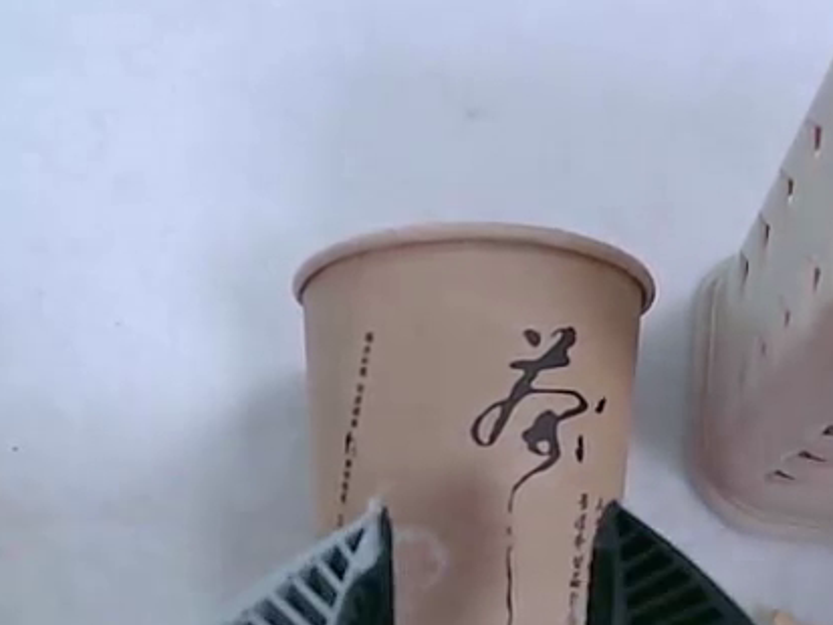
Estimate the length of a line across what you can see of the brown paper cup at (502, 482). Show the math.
Physical size ≈ 5.1 cm
Endpoints: (314, 470), (620, 491)
Size in pixels = sqrt((620 - 314)^2 + (491 - 470)^2) = 307 px
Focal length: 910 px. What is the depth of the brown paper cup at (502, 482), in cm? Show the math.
Distance = focal length * physical size / size in pixels = 910 * 5.1 / 307 = 15.1 cm
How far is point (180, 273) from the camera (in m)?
0.241
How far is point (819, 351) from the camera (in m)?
0.133
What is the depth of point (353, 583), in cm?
11.4
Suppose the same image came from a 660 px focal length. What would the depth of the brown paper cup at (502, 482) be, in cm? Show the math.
Distance = focal length * physical size / size in pixels = 660 * 5.1 / 307 = 11.0 cm
